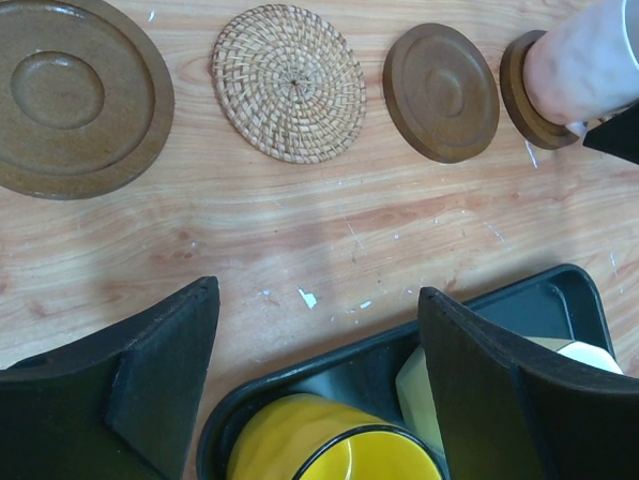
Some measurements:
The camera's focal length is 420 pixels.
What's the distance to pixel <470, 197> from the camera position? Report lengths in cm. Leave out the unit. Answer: 33.4
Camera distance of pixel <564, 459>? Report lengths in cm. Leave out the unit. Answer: 6.2
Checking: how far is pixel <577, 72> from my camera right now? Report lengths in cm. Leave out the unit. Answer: 32.2
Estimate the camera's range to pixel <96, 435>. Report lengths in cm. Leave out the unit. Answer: 7.0
